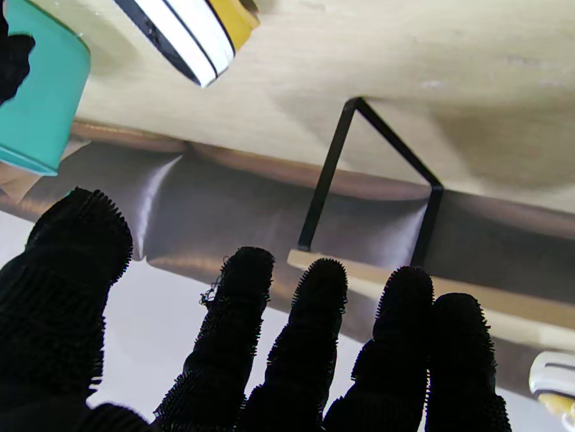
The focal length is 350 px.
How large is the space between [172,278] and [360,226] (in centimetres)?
30.1

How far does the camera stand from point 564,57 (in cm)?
22.0

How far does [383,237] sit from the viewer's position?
46.8 centimetres

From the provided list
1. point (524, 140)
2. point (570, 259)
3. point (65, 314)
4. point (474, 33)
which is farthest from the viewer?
point (570, 259)

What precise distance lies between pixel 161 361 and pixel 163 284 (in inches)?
4.60

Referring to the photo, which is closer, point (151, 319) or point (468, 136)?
point (468, 136)

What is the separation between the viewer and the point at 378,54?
0.27m

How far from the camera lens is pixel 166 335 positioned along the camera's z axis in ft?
1.69

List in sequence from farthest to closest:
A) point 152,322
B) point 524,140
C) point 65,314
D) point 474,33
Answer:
point 152,322
point 524,140
point 474,33
point 65,314

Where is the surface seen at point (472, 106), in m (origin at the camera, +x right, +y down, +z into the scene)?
(0.145, -0.085, 0.289)

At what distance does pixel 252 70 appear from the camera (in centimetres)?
34.9

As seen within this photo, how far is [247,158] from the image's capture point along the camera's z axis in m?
0.56

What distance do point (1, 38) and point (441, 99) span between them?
0.29 metres

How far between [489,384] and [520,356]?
341 mm

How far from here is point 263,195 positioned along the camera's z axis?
53.8 centimetres

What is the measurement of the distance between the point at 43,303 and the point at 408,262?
437 mm

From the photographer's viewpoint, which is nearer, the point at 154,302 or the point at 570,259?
the point at 570,259

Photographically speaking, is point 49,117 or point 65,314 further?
point 49,117

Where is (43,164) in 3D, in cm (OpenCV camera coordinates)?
(-26.3, -5.6, 36.5)

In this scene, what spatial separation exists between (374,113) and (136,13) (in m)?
0.22

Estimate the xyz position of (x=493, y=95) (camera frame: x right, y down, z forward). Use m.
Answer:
(0.151, -0.087, 0.270)

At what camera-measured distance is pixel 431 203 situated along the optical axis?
45.5 centimetres

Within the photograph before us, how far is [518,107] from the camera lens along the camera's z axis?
272 millimetres
